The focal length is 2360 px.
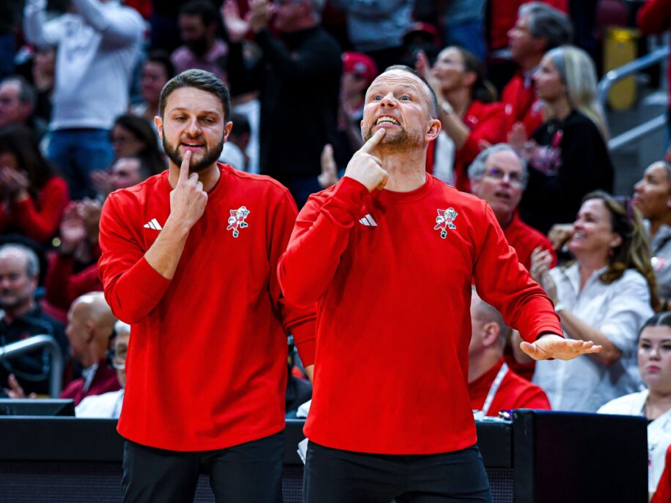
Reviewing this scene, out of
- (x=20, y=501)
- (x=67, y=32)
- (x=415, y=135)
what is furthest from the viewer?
(x=67, y=32)

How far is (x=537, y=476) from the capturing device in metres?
8.14

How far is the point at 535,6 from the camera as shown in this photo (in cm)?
1652

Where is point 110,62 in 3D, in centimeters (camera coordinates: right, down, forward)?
(-182, -152, 1908)

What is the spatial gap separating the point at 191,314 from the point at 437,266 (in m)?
0.94

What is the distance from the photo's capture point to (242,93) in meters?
17.4

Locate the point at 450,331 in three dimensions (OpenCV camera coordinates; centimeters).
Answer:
(33, 23, 673)

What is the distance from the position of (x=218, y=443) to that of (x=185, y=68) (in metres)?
12.8

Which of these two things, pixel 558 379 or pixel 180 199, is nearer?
pixel 180 199

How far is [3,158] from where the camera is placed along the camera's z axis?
1716cm

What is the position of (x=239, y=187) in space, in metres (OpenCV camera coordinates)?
(-0.31, -0.21, 7.62)

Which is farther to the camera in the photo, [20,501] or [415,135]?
[20,501]

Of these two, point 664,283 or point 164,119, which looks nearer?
point 164,119

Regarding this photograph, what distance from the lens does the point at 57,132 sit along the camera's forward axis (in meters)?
18.8

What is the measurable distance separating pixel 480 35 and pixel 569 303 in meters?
8.12

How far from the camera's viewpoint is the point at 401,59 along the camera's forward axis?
18591 mm

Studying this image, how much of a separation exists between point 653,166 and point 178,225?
6681mm

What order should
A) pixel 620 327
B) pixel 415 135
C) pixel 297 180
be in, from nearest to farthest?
pixel 415 135 → pixel 620 327 → pixel 297 180

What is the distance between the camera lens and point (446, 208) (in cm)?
696

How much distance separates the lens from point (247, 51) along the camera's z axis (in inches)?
745

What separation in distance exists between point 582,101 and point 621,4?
296 inches

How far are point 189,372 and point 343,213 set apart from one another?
3.35ft

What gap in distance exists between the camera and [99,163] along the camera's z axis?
721 inches
